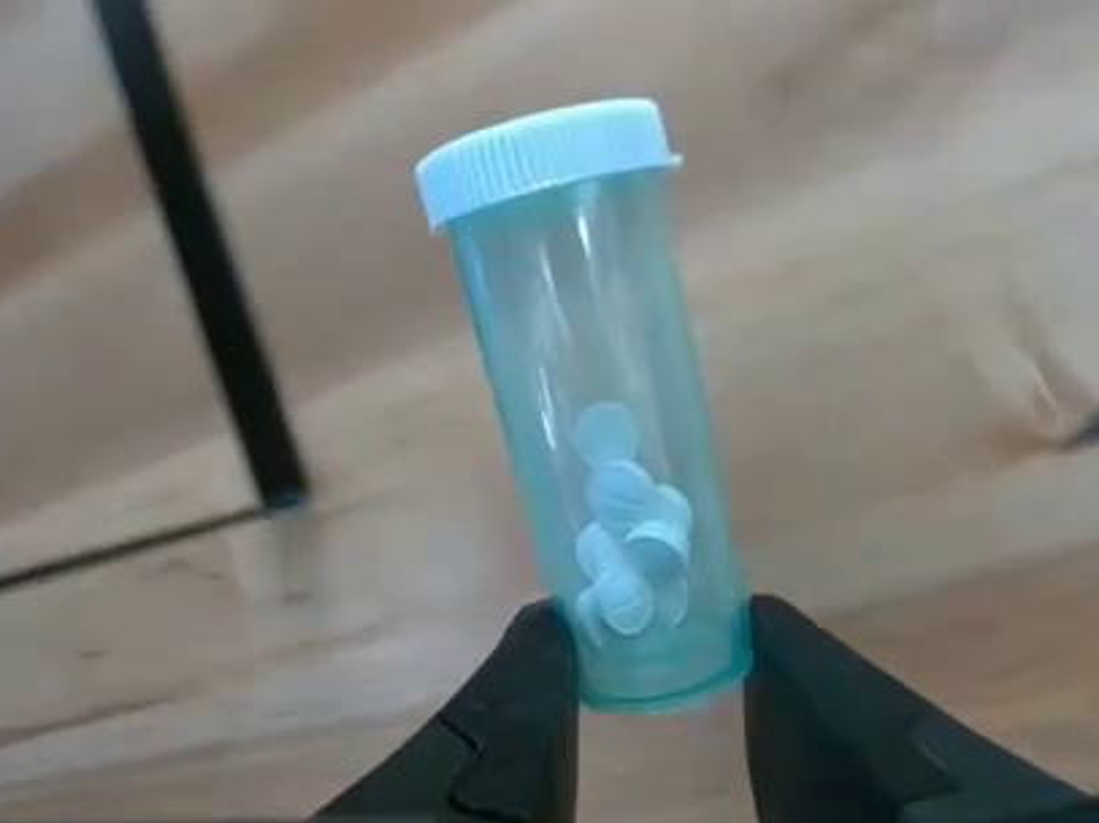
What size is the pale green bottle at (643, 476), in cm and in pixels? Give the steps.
True size ≈ 6.2 cm
Edge pixels: (529, 117), (713, 692)
Apparent size = √((713 − 529)² + (692 − 117)²) = 604 px
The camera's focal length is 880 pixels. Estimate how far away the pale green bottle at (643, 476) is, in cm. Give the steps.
Depth = focal length × true size / apparent size = 880 × 6.2 / 604 = 9.0 cm
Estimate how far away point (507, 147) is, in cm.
8.6
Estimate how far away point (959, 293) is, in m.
0.12
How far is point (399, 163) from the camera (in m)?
0.15
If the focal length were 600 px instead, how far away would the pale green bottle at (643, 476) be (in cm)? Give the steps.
Depth = focal length × true size / apparent size = 600 × 6.2 / 604 = 6.2 cm
